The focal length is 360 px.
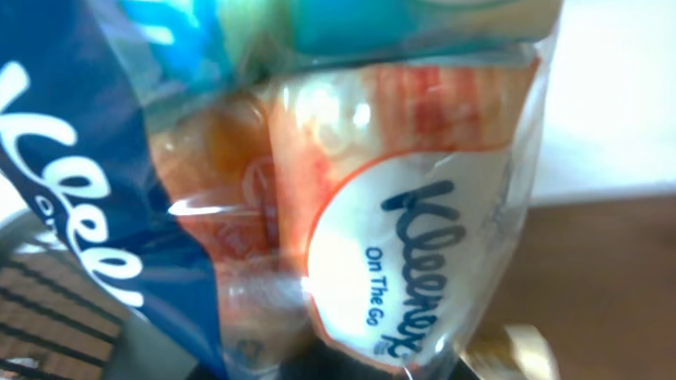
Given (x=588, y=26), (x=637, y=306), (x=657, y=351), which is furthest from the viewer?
(x=637, y=306)

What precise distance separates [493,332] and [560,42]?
391mm

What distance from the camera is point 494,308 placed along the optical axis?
0.524 m

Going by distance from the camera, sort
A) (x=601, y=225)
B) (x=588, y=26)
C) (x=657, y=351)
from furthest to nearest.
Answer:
(x=601, y=225) > (x=657, y=351) > (x=588, y=26)

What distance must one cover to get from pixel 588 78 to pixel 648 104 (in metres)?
0.106

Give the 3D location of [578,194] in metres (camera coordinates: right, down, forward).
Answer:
(0.417, 0.009, 0.614)

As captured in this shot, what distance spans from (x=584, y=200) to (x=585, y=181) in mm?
35

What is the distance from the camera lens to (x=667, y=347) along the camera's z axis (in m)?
0.449

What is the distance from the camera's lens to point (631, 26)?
16.02 inches

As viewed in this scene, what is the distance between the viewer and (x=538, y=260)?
1.827 ft

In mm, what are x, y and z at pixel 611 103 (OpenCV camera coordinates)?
(372, -118, 481)

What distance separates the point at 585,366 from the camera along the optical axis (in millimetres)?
454

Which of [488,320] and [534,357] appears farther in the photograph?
[488,320]

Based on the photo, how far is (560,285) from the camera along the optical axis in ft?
1.719

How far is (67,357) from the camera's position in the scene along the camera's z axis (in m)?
0.486

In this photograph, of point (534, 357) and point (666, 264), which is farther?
point (666, 264)

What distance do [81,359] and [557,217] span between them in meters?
0.766

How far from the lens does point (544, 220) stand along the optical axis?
0.600 meters

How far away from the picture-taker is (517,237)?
0.590 m

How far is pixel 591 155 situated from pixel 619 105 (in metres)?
0.092

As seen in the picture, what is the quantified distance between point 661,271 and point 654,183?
164 mm

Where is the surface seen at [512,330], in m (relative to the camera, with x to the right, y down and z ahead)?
(0.246, 0.198, 0.499)

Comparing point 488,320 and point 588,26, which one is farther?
point 488,320
